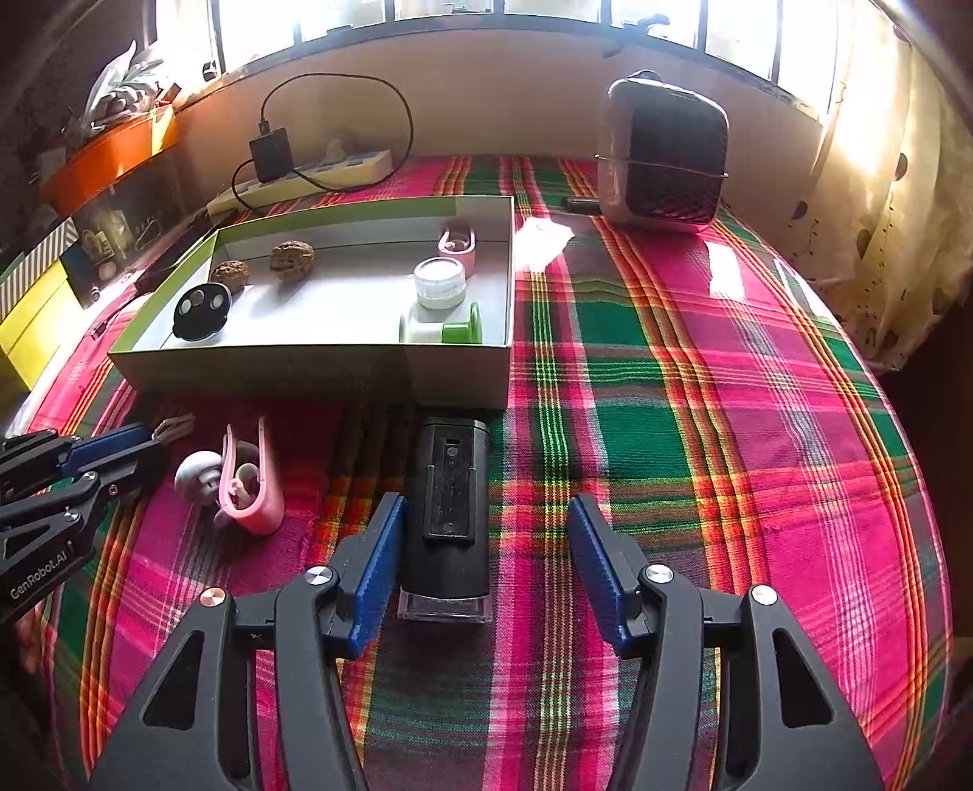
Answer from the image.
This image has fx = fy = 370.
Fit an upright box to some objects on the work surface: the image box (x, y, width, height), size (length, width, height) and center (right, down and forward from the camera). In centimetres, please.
- black rectangular device: [398, 418, 94, 204], [6.3, 2.6, 2.0], [-1.2, 3.9, 11.3] cm

